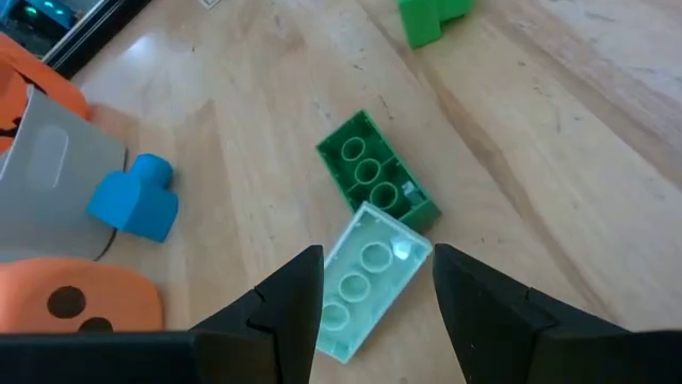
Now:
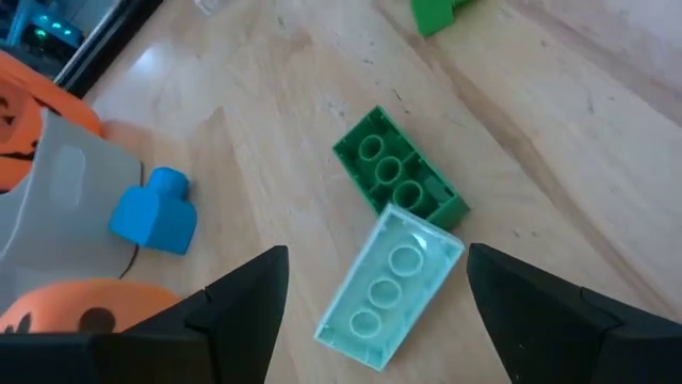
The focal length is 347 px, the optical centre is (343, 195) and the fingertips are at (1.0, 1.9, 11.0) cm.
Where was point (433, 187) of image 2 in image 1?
[408, 190]
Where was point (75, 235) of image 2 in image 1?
[51, 215]
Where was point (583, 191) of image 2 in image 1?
[546, 204]
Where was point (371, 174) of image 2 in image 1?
[351, 174]
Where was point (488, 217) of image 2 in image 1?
[458, 222]
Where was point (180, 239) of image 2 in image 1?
[159, 227]
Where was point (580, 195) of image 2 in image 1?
[543, 208]
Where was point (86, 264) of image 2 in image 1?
[61, 244]
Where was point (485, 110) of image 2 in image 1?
[463, 122]
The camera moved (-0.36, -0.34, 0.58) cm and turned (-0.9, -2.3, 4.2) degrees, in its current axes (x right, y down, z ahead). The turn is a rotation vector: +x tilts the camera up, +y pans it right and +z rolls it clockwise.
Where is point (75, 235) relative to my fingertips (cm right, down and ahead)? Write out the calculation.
Match in image 1: (51, 215)
Lens distortion: small
With the camera's turn undone = (51, 215) rotated by (0.9, 2.3, -4.2) degrees = (76, 229)
Shift in y = 229 - 235 = -6 px, too small to triangulate
Estimated depth ≈ 24.7 cm
Right of the camera ≈ -19.4 cm
Down from the camera ≈ 2.9 cm
From the fingertips = (right, down, depth) - fingertips = (-19.4, 2.9, 24.7) - (1.0, 1.9, 11.0) = (-20.4, 1.0, 13.7) cm
Between the fingers? no
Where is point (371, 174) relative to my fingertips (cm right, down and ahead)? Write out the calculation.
Match in image 1: (351, 174)
Lens distortion: small
With the camera's turn undone = (351, 174) rotated by (0.9, 2.3, -4.2) degrees = (363, 167)
Shift in x = 363 - 371 = -8 px, too small to triangulate
Estimated depth ≈ 16.2 cm
Right of the camera = (x - centre x) * depth / focal length = (371 - 343) * 16.2 / 347 = 1.3 cm
Down from the camera = (y - centre y) * depth / focal length = (174 - 195) * 16.2 / 347 = -1.0 cm
From the fingertips = (right, down, depth) - fingertips = (1.3, -1.0, 16.2) - (1.0, 1.9, 11.0) = (0.3, -2.9, 5.2) cm
Between the fingers? no
